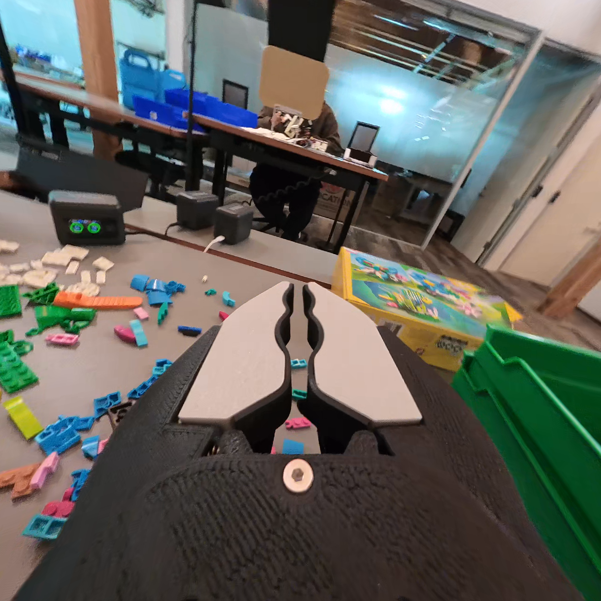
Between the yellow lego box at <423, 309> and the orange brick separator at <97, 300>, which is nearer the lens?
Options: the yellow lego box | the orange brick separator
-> the orange brick separator
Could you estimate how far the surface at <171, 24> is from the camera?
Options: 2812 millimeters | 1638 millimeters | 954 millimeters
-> 2812 millimeters
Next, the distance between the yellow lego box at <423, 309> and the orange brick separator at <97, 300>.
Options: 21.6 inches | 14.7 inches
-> 14.7 inches
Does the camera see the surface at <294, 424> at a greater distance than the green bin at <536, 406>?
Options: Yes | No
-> Yes
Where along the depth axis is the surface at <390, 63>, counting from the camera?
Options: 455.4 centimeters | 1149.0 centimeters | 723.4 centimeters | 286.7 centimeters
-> 286.7 centimeters
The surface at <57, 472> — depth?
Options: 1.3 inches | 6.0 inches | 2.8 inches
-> 6.0 inches
